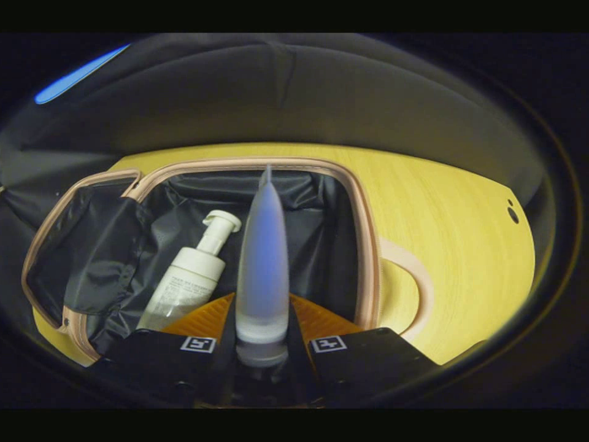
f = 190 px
(1) What's the range from the camera to pixel [360, 217]?
Solution: 14.9 cm.
(2) Figure out whether the suitcase at [362, 245] or pixel [361, 334] is nearer the camera.
Solution: Pixel [361, 334].
(3) From where this photo was taken, how far away is pixel [413, 232]?
Solution: 21.1 cm.
(4) Depth to pixel [178, 129], please.
Solution: 26.8 cm.
